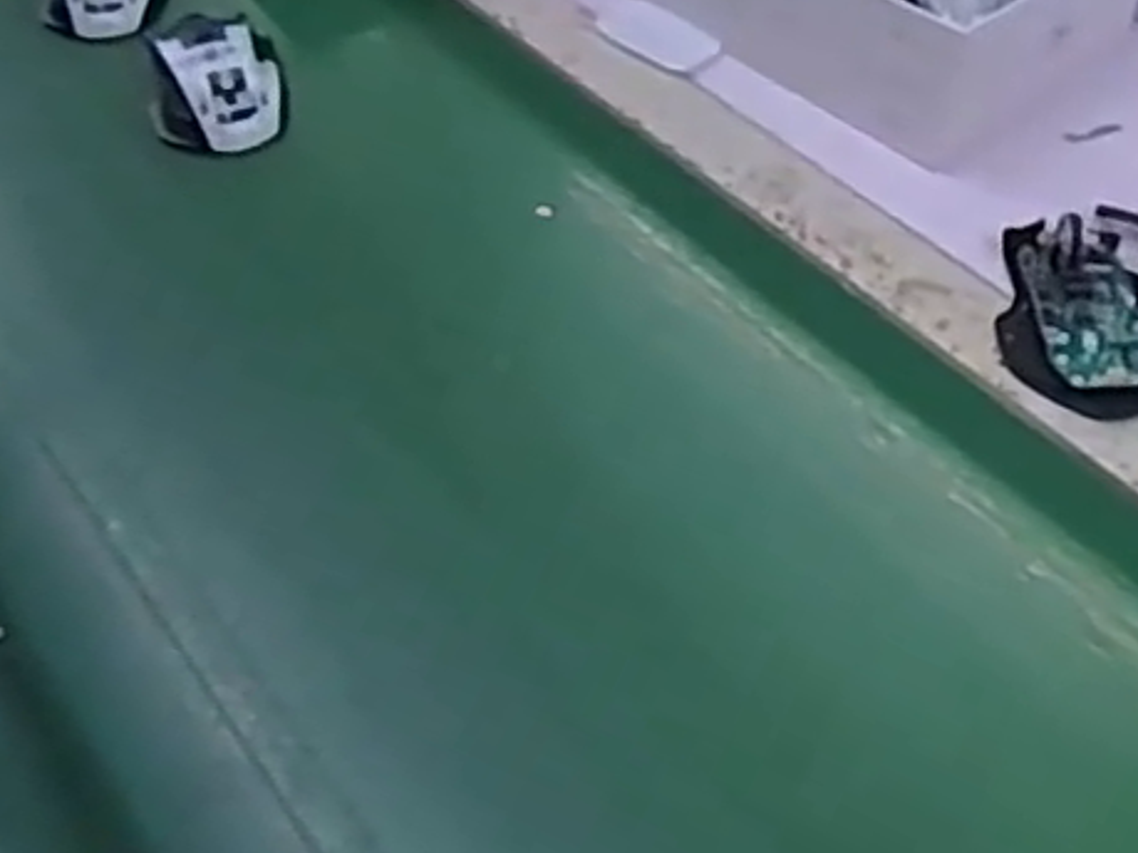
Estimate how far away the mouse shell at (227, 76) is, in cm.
79.4
